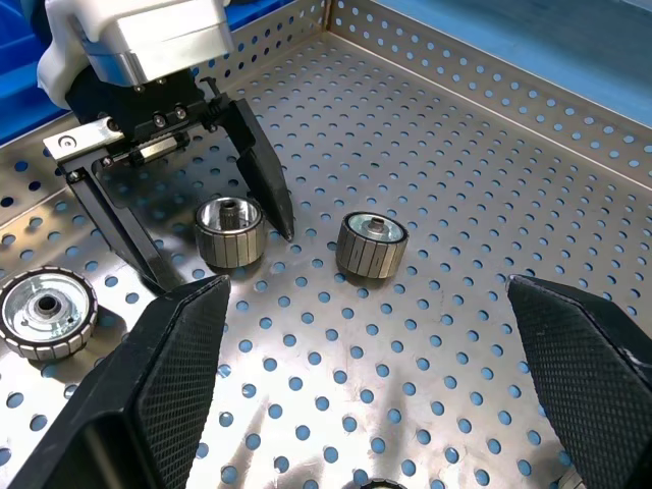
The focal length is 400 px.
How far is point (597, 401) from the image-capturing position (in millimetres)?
68

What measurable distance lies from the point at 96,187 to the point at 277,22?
0.726 ft

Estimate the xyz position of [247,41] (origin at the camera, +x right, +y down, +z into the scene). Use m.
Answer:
(-0.054, -0.153, 0.301)

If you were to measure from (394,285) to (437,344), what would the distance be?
0.040 metres

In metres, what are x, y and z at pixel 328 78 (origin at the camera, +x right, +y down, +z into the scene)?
(0.008, -0.141, 0.340)

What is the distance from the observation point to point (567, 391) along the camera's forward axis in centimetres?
7.6

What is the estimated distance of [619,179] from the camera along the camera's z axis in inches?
12.68

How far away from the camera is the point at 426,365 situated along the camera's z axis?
0.681 feet

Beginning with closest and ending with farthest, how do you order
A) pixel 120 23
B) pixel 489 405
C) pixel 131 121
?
1. pixel 120 23
2. pixel 131 121
3. pixel 489 405

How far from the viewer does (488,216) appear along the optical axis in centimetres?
27.4

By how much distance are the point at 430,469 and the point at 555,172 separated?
0.251 meters

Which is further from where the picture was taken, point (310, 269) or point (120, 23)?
point (310, 269)

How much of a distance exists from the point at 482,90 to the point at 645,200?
156 millimetres

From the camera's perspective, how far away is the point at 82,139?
164mm

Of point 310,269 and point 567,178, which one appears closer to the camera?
point 310,269

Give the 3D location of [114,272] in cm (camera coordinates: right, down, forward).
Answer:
(-10.6, 1.5, 20.7)

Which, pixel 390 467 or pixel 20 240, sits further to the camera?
pixel 20 240

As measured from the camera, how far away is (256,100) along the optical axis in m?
0.310

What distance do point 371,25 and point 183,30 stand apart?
0.924 ft

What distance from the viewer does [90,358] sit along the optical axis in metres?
0.182

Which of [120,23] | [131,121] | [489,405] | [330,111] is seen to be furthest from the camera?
[330,111]

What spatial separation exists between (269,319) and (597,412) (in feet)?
0.519

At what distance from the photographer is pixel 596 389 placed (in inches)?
2.68
